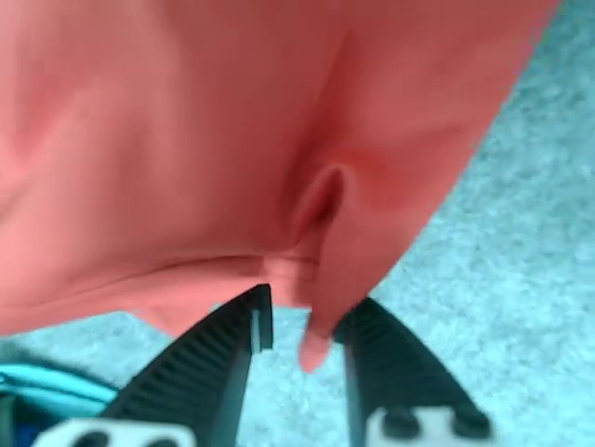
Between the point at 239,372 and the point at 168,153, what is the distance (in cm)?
6.4

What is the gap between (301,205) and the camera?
0.397 ft

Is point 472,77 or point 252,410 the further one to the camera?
point 252,410

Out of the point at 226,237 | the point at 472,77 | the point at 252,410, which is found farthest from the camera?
the point at 252,410

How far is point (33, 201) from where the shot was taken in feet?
0.428

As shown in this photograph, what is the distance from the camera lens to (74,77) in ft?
0.392

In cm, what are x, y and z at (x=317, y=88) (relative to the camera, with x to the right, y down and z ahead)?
(0.6, -3.7, 11.4)

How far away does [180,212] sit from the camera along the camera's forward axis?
0.125 m

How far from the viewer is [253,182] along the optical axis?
0.123 meters

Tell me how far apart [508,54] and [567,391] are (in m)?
0.111

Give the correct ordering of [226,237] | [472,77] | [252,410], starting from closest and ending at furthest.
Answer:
1. [472,77]
2. [226,237]
3. [252,410]

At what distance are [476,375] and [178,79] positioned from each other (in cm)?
13.2

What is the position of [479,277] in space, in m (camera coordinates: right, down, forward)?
(0.056, 0.016, 0.130)

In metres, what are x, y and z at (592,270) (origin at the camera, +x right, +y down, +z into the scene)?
(0.088, 0.014, 0.124)

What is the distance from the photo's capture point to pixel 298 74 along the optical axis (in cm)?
11.3

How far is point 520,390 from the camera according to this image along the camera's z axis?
0.142m

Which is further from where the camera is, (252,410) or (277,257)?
(252,410)

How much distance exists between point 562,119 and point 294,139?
0.071m

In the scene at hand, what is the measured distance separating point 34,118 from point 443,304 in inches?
5.38

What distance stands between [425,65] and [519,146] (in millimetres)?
35

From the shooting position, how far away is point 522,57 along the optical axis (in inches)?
4.12

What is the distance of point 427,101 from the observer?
0.351ft

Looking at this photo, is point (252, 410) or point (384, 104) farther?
point (252, 410)
